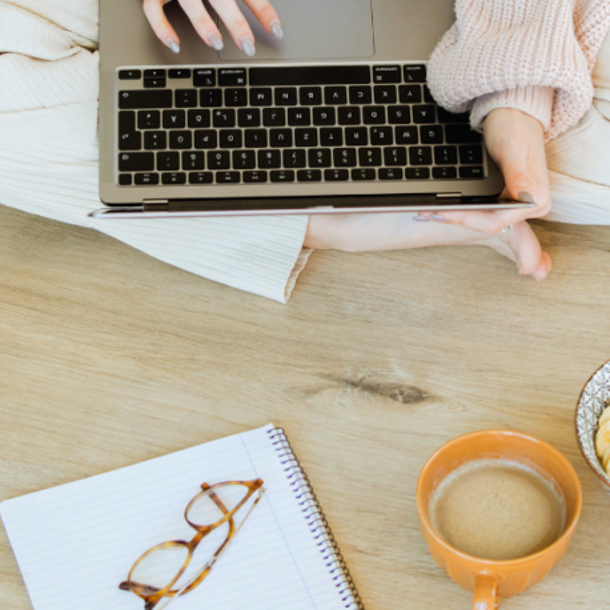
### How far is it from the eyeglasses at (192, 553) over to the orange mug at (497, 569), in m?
About 0.234m

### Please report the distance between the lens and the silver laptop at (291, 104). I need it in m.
About 0.938m

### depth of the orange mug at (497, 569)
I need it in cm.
About 82.9cm

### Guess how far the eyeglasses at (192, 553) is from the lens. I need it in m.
About 0.925m

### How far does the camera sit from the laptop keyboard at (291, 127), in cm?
About 93.4cm

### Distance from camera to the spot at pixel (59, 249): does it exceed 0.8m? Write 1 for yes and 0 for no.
1

